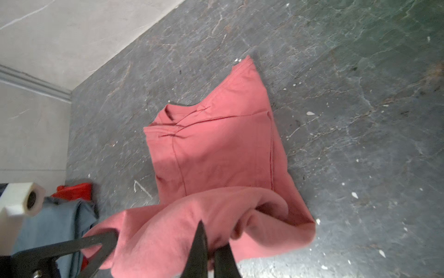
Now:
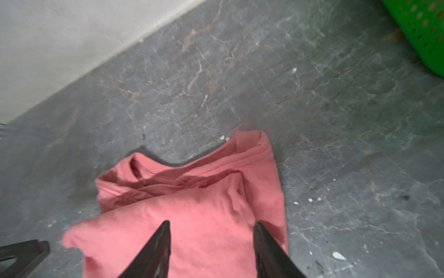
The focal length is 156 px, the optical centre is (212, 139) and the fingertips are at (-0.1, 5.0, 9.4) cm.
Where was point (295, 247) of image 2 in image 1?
[283, 115]
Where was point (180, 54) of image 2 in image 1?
[206, 10]
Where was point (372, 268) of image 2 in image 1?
[330, 115]
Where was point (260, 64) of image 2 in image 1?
[264, 6]
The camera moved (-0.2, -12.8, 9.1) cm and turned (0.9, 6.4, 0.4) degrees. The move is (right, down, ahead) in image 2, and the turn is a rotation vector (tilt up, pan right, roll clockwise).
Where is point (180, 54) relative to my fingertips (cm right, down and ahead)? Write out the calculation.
Same point in image 1: (206, 10)
Lens distortion: small, but non-square pixels can throw off triangulation
Depth ~ 24.5 cm
Right of the camera ~ -5.0 cm
Down from the camera ~ -12.5 cm
Offset = (right, down, depth) - fingertips = (-5.0, -12.5, 24.5) - (-0.1, 5.0, 9.4) = (-4.9, -17.5, 15.1) cm
Between the fingers? no
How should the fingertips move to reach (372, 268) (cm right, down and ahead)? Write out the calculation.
Same point in image 1: (330, 115)
Lens distortion: small
Without the rotation = (330, 115) rotated by (-0.9, -6.4, -0.4) degrees = (304, 118)
Parallax in y = 118 - 268 = -150 px
Pixels from centre = 118 - 139 = -21 px
Depth = (focal length * move down - pixels from centre * move ahead) / parallax = (156 * (-12.8) - (-21) * 9.1) / (-150) = (-1996.8 - (-191.1)) / (-150) = -1805.7 / (-150) = 12.0 cm
Right of the camera ~ 12.4 cm
Down from the camera ~ 9.3 cm
Offset = (right, down, depth) - fingertips = (12.4, 9.3, 12.0) - (-0.1, 5.0, 9.4) = (12.5, 4.3, 2.6) cm
Between the fingers? no
